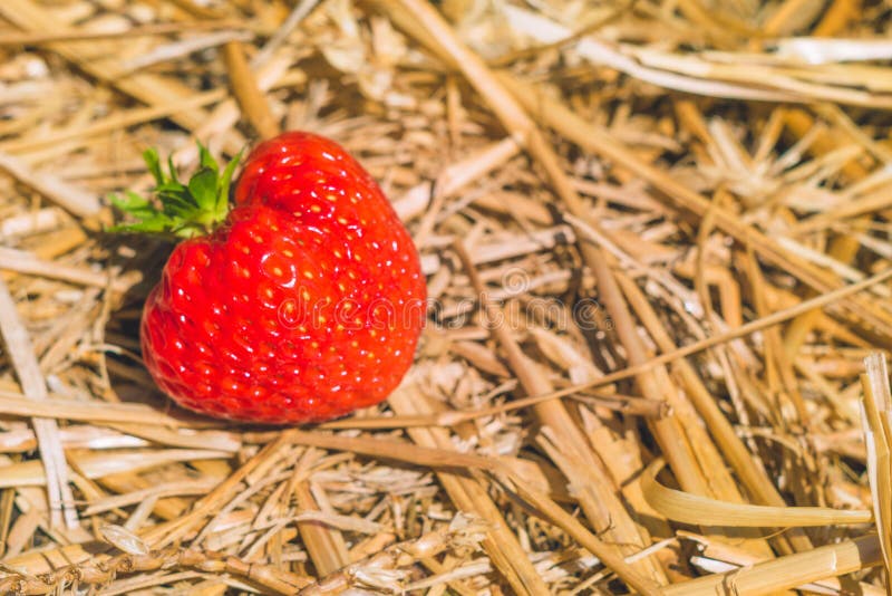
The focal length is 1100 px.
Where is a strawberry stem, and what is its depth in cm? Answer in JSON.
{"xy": [178, 199], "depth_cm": 15.5}
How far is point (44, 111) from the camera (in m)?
0.197
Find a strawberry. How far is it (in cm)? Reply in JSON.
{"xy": [279, 287], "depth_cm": 14.9}
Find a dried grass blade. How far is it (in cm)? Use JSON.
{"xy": [737, 510], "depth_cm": 14.9}
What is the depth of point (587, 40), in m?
0.202
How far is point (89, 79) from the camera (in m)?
0.204
